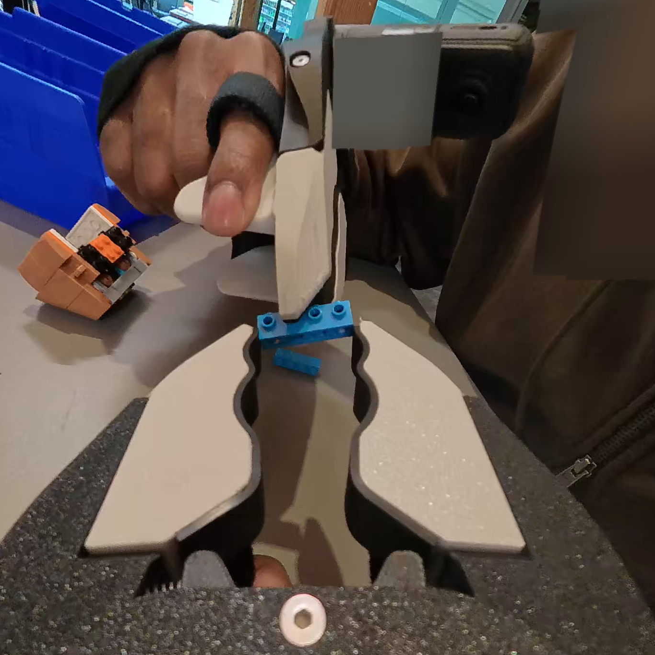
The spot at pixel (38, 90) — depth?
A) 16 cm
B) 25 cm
B
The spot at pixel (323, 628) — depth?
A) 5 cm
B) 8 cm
A
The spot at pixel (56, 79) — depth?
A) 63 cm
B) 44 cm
B
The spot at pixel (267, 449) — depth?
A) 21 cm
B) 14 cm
A
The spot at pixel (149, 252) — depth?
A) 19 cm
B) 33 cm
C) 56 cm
B
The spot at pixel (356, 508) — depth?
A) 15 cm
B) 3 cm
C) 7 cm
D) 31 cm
C
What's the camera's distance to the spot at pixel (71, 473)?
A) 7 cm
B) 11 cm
A
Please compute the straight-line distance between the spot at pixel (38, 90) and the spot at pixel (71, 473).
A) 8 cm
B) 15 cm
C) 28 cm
C
